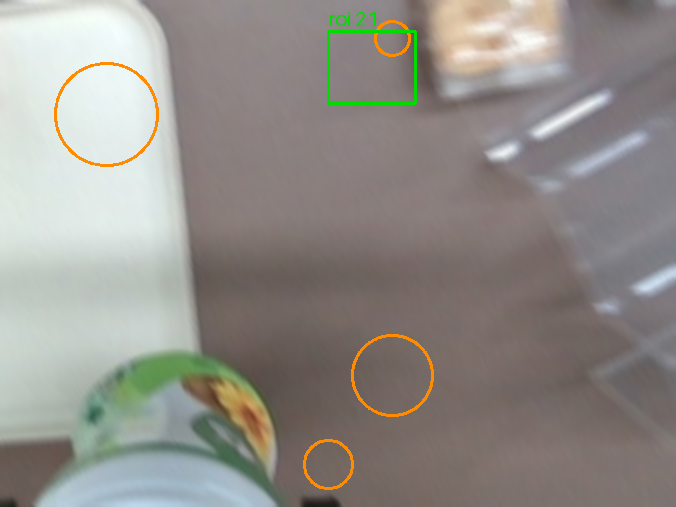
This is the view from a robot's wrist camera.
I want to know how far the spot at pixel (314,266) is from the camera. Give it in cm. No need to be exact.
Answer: roughly 51 centimeters
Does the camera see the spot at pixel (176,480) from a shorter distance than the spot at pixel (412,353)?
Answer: yes
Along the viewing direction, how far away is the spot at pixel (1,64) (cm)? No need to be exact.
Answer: roughly 45 centimeters
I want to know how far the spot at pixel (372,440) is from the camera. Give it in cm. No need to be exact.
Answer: roughly 54 centimeters
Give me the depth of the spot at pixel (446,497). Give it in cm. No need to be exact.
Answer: roughly 55 centimeters
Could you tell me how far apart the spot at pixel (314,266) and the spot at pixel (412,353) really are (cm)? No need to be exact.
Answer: roughly 8 centimeters
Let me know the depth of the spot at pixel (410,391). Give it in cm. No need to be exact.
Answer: roughly 53 centimeters
